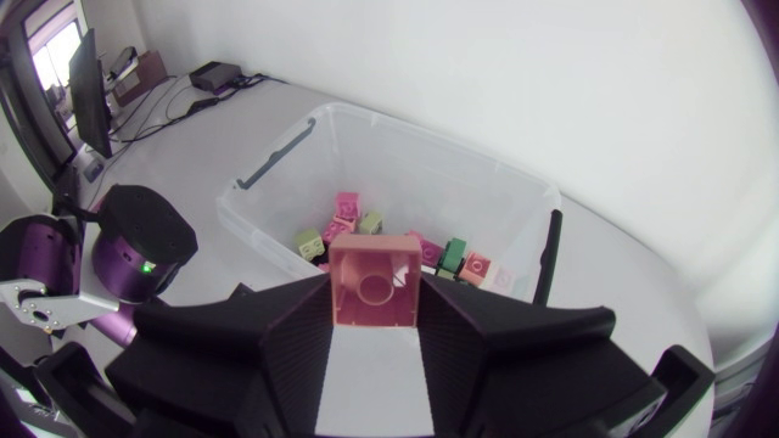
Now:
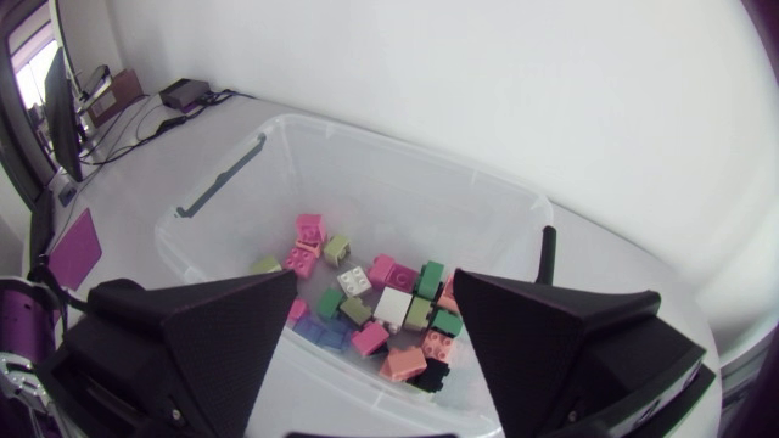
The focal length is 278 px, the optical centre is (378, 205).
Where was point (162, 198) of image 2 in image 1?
[197, 175]
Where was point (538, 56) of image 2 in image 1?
[557, 61]
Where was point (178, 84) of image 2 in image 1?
[208, 67]
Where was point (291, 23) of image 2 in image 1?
[327, 15]
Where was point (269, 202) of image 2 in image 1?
[313, 180]
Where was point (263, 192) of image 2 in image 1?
[309, 171]
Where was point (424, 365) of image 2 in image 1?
hidden
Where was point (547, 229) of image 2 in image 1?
[555, 212]
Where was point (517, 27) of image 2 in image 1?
[540, 33]
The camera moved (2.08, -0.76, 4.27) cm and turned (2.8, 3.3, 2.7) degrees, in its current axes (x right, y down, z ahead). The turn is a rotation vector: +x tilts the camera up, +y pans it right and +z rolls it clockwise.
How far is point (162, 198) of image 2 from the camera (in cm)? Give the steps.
Match in image 1: (197, 175)
Lens distortion: too large to triangulate
Depth ≈ 43.7 cm
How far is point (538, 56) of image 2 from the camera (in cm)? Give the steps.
Match in image 1: (557, 61)
Lens distortion: too large to triangulate
Depth ≈ 30.4 cm
